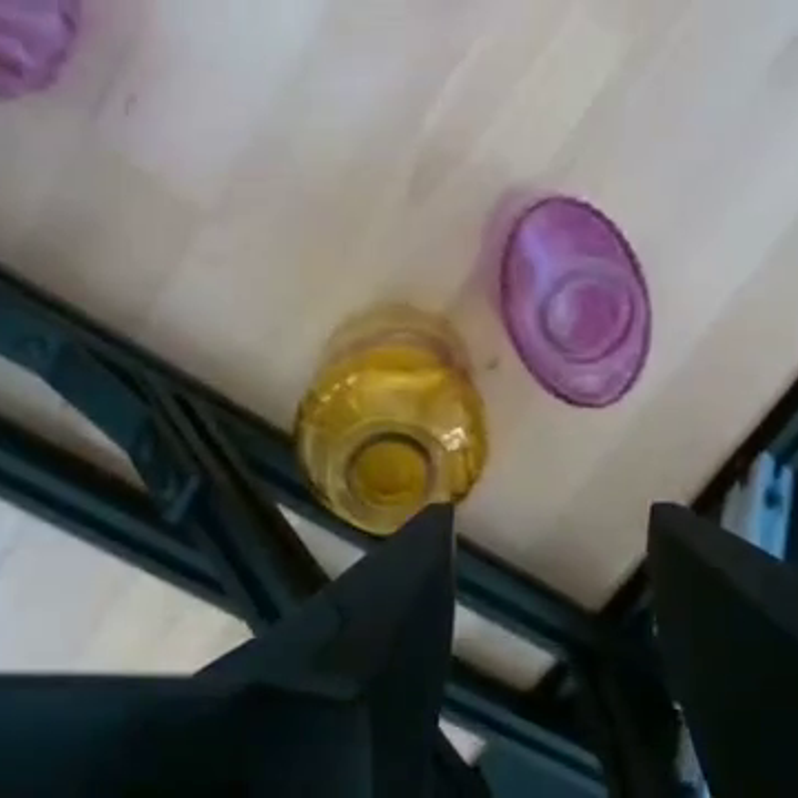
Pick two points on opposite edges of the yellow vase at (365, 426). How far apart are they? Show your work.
True span: about 5.9 cm
Edge pixels: (299, 458), (471, 377)
Apparent span = sqrt((471 - 299)^2 + (458 - 377)^2) = 190 px
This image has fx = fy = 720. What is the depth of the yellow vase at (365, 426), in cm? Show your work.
Depth = focal length * true span / apparent span = 720 * 5.9 / 190 = 22.4 cm
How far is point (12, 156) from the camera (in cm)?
25.4
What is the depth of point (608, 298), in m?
0.215
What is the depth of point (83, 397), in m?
0.259
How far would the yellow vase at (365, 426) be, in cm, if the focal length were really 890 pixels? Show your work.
Depth = focal length * true span / apparent span = 890 * 5.9 / 190 = 27.6 cm
